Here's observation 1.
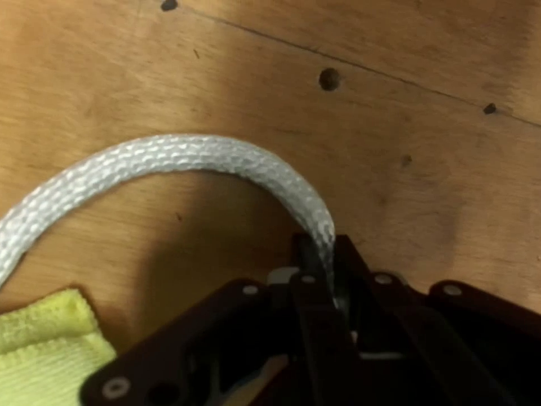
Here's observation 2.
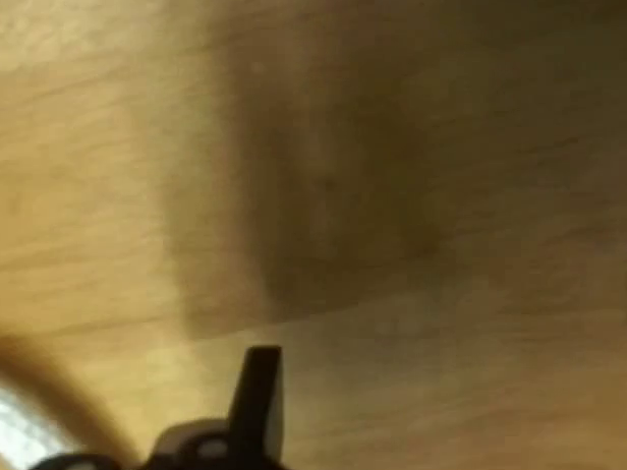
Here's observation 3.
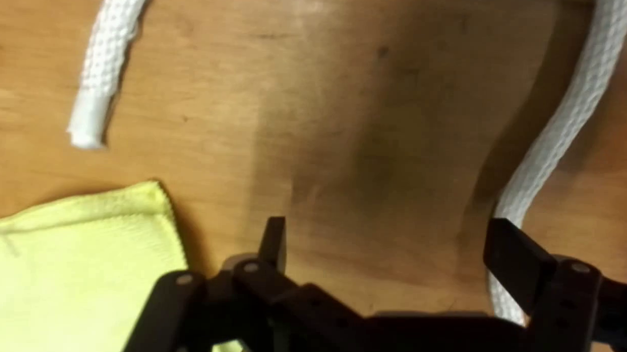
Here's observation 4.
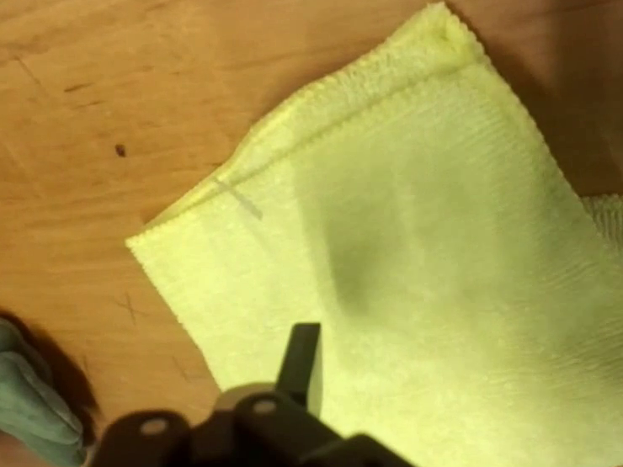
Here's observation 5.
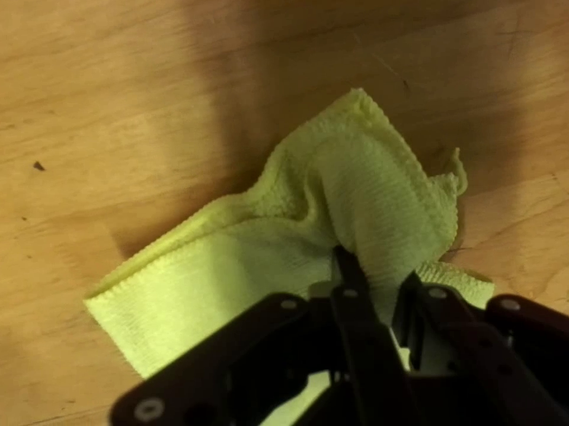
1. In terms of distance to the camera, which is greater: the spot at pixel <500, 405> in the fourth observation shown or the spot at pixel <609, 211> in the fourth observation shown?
The spot at pixel <500, 405> in the fourth observation shown.
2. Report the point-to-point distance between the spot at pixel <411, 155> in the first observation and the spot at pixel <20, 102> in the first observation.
Roughly 15.9 centimetres in a straight line.
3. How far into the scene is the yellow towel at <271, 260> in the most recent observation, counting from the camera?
The depth is 18.2 centimetres.
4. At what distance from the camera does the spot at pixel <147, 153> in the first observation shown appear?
It's roughly 15.2 centimetres from the lens.
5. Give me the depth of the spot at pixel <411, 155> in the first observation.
Roughly 18.5 centimetres.
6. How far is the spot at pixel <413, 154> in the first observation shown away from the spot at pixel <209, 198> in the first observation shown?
Around 9.2 centimetres, point to point.
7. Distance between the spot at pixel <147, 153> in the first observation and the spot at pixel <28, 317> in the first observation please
My estimate is 7.4 centimetres.
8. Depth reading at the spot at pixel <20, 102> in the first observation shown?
14.6 centimetres from the camera.
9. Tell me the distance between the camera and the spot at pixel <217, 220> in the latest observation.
I'd say 18.3 centimetres.
